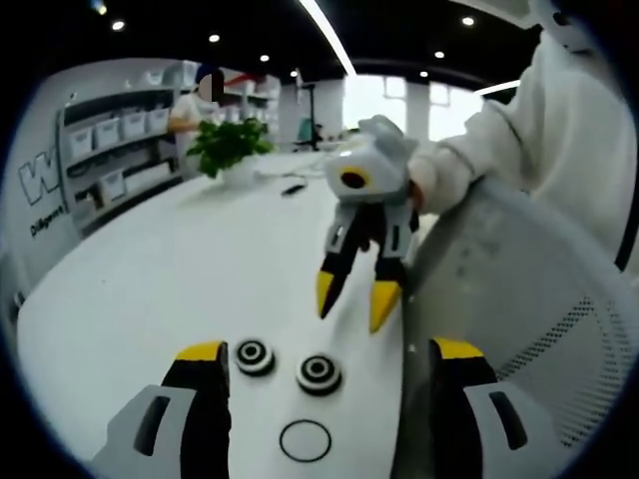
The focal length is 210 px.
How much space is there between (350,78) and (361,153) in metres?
5.666

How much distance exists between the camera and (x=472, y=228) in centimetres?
22.8

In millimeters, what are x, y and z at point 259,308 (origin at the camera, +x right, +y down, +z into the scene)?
(-88, 84, 262)

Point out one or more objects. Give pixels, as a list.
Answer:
- loose black rubber ring (305,440)

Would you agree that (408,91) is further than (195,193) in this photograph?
Yes

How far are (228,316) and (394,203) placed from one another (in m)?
0.244

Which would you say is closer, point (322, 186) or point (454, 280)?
point (454, 280)

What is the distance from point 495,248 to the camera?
179 mm

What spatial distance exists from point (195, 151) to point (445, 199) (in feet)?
2.702

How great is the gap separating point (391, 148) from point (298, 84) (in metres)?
2.135

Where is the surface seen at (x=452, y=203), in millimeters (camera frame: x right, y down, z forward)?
(175, -58, 253)

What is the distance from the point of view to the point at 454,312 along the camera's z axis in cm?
20.5

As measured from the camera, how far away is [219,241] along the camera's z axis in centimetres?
41.7

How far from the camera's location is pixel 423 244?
0.311 metres

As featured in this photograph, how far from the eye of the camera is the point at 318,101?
14.790ft

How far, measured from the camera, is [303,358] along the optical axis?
183 millimetres

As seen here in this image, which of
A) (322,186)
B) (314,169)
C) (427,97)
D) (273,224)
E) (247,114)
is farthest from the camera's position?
(427,97)

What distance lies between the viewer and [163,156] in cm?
206.5
